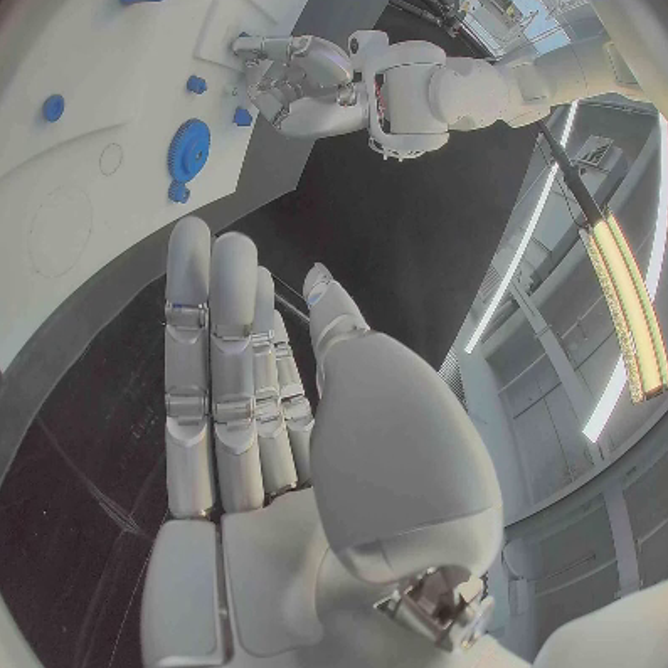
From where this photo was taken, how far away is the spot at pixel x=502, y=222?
Its depth is about 1091 mm.
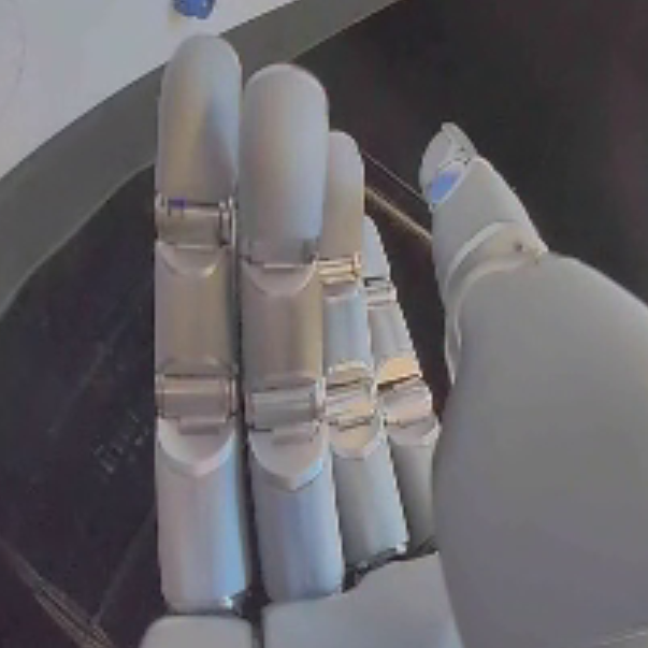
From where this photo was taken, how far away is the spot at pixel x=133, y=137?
Its depth is about 291 mm.
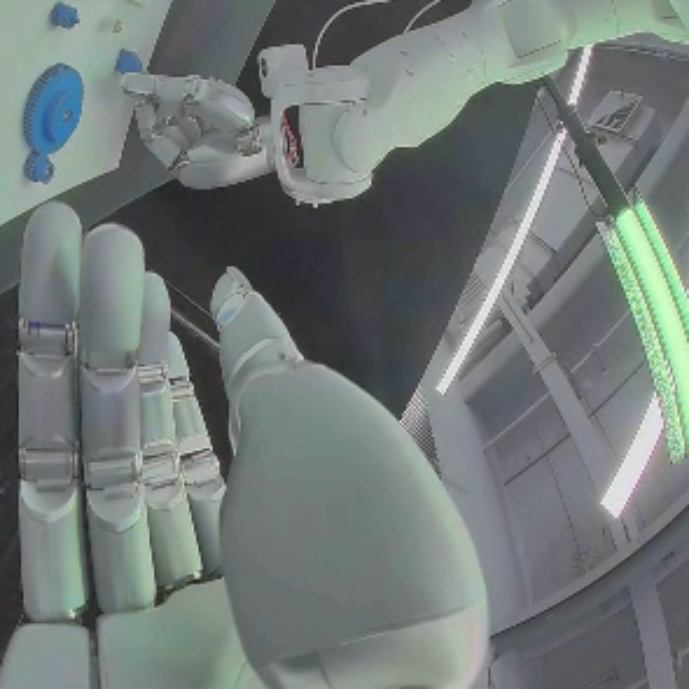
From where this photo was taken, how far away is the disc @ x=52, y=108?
Its depth is about 142 mm.
